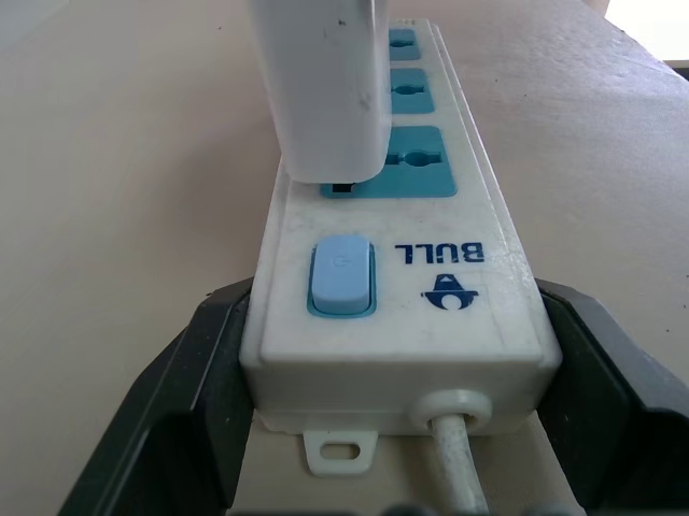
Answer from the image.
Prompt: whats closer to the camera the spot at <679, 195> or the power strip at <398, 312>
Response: the power strip at <398, 312>

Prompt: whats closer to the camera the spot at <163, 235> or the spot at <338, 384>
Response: the spot at <338, 384>

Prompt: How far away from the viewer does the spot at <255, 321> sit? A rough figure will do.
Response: approximately 8 centimeters

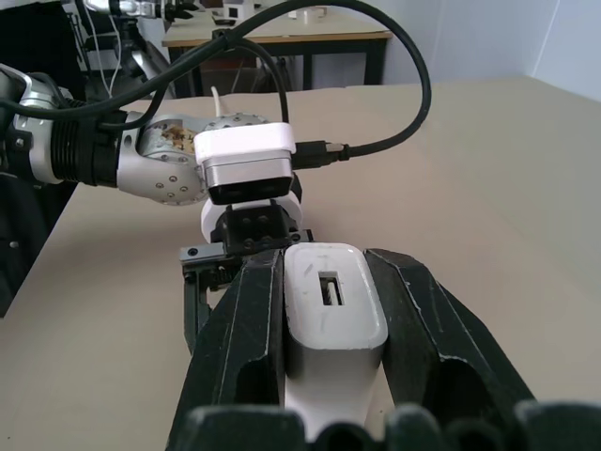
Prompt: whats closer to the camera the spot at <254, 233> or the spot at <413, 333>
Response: the spot at <413, 333>

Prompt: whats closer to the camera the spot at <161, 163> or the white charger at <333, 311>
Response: the white charger at <333, 311>

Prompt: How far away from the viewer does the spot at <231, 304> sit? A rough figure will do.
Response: approximately 7 centimeters

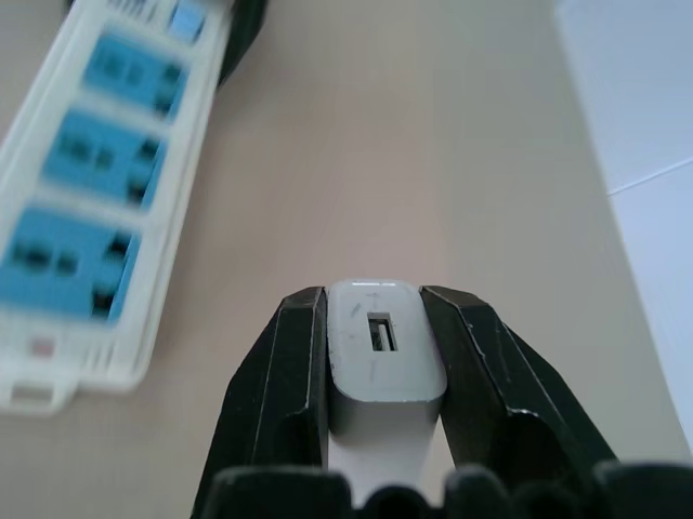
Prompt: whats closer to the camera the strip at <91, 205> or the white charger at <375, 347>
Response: the white charger

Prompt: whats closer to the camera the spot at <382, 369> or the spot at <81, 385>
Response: the spot at <382, 369>

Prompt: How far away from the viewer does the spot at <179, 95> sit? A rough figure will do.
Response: approximately 19 centimeters

